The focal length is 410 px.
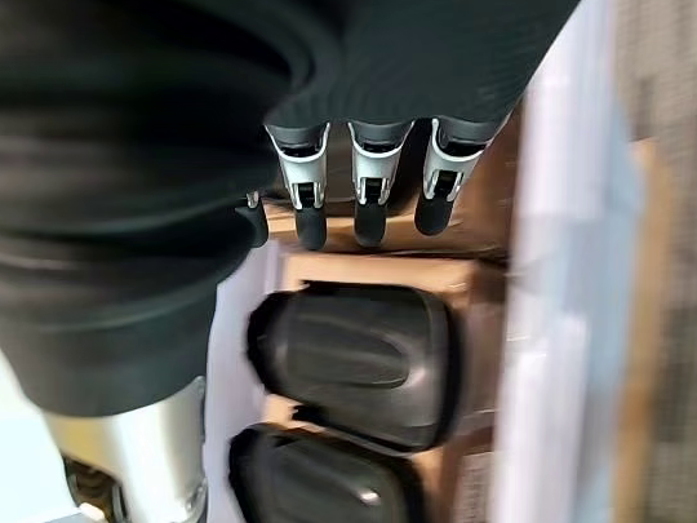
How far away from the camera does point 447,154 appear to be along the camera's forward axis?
0.130 m

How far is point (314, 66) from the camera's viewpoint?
0.065 meters

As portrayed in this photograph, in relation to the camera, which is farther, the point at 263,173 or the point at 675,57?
the point at 675,57

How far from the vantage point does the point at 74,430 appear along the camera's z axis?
0.065 meters

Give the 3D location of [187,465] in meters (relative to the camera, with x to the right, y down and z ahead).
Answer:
(-0.031, 0.039, 0.076)

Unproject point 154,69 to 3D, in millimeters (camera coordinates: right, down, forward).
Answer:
(-20, -20, 45)

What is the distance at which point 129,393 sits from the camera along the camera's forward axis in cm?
6.2

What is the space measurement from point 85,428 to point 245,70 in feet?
0.195

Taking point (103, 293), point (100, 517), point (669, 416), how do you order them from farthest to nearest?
1. point (669, 416)
2. point (100, 517)
3. point (103, 293)

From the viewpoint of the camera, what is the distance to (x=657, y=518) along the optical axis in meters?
0.492

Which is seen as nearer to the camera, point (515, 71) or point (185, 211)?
point (185, 211)

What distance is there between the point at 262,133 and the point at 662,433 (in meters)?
0.649

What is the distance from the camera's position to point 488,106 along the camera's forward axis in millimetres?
87

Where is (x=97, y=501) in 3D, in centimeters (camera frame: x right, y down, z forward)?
(-4.7, 4.5, 7.3)

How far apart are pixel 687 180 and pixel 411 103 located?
0.617 meters

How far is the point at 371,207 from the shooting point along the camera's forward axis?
6.89 inches

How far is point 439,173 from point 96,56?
0.116m

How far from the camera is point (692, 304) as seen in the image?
50.0cm

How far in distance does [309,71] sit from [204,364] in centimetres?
5.1

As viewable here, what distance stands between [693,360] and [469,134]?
22.36 inches

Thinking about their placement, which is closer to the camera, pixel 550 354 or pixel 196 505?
pixel 196 505

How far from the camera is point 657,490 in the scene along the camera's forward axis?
0.497m

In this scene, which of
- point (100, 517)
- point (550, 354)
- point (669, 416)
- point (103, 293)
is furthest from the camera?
point (669, 416)
